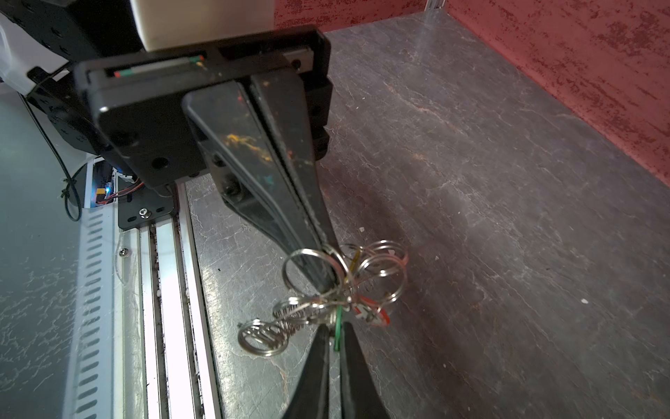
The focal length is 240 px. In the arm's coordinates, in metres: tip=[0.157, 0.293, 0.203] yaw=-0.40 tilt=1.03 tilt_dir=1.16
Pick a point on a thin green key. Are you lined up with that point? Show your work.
Thin green key: at (337, 332)
Going straight down, the gripper lands at: (324, 353)
Gap right in the picture ≈ 0.004 m
Gap up in the picture ≈ 0.002 m
Picture right, in the arm's axes = (cos(yaw), sin(yaw)) = (cos(-0.40), sin(-0.40)) = (0.921, -0.389)
Picture up, in the arm's axes = (-sin(yaw), cos(yaw)) = (0.389, 0.921)
Move = gap right × picture right + gap up × picture up = 0.004 × (0.921, -0.389) + 0.002 × (0.389, 0.921) = (0.004, 0.000) m
Target = tip + move = (0.157, 0.293) + (0.004, 0.000) = (0.161, 0.293) m
Length of the move = √(0.004² + 0.000²) = 0.004 m
Lined up (within 0.02 m)? 0.004 < 0.02, so yes
